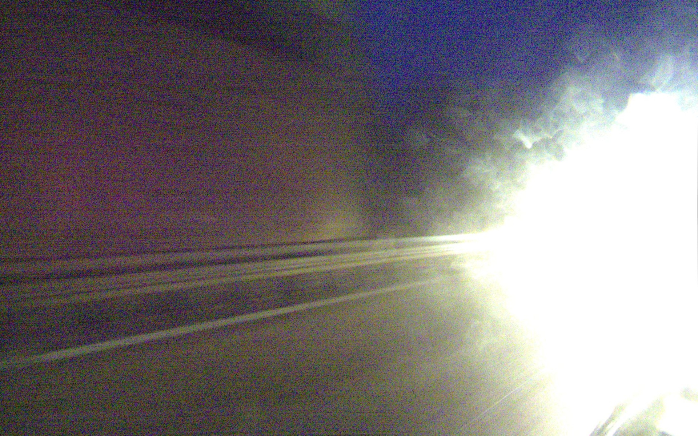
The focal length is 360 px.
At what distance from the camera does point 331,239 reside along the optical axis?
26.5 ft

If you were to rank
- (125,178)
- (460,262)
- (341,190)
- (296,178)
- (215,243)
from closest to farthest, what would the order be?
(125,178) → (215,243) → (296,178) → (341,190) → (460,262)

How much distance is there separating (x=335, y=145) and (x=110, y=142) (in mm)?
4525

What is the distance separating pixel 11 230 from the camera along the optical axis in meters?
4.66

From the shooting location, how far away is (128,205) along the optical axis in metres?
5.52

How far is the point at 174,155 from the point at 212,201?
0.96 meters

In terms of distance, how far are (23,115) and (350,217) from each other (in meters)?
7.15

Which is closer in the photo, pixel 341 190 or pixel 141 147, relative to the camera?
pixel 141 147

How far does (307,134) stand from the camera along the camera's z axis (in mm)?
7779

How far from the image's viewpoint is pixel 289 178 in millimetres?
7468

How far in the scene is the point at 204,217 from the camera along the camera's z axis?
626 centimetres

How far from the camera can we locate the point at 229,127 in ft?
21.8

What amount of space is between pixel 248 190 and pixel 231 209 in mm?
491

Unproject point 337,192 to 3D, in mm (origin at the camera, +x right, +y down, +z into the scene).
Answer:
(-168, -485, 8448)

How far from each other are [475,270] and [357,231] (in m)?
3.42

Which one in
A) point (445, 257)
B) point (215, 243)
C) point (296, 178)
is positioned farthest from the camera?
point (445, 257)

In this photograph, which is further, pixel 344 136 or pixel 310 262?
pixel 344 136

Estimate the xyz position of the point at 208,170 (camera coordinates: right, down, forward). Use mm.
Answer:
(-2400, -732, 6368)

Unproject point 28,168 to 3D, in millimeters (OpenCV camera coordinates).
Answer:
(-4184, -584, 4783)

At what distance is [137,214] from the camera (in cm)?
558

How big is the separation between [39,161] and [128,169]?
104 cm

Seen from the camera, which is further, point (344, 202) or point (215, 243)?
point (344, 202)

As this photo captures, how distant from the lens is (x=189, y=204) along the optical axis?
6.10m
